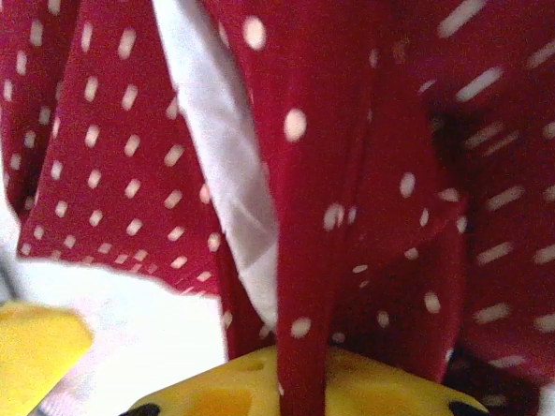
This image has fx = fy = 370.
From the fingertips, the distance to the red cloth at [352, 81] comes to 3 inches.
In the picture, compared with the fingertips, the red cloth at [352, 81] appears higher.
